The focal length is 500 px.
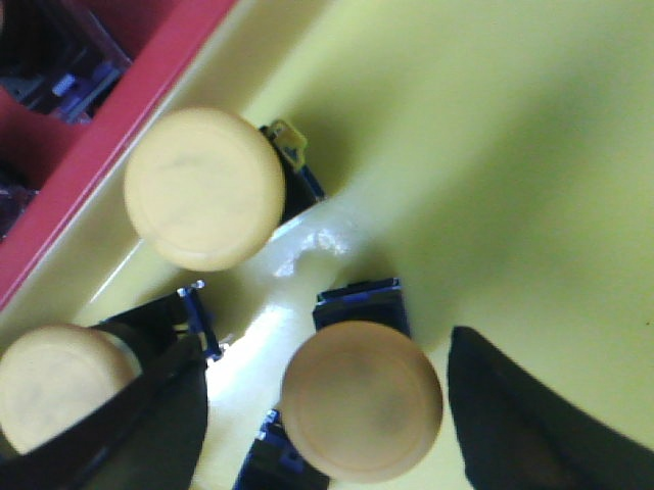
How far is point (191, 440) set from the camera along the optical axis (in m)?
0.10

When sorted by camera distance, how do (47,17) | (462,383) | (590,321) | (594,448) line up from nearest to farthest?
(594,448) → (462,383) → (47,17) → (590,321)

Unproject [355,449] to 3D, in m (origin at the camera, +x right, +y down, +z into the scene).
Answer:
(0.007, 0.049, 0.115)

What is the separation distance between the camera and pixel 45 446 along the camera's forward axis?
7.2 centimetres

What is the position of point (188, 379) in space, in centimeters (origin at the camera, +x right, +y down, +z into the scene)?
(-2.6, 2.8, 9.8)

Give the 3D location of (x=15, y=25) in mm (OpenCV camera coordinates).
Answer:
(-84, -57, 139)

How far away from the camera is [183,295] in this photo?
0.573 ft

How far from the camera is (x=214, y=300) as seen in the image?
0.649ft

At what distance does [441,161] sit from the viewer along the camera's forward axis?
18.3cm

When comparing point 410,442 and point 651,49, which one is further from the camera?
point 651,49

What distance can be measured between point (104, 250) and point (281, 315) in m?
0.07

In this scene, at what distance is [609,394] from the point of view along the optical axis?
0.18 metres

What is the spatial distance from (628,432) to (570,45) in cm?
13.8

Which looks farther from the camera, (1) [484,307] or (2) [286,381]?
(1) [484,307]

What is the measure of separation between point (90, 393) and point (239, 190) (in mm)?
62

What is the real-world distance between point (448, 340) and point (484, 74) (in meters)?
0.10

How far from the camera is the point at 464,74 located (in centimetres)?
17.9

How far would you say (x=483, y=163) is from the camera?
7.11 inches

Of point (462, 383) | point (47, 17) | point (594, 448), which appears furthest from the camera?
point (47, 17)

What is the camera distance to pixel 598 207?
177 millimetres

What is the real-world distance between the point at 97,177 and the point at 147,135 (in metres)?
0.06

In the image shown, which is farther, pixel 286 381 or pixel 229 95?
pixel 229 95

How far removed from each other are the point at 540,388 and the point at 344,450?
0.159 ft
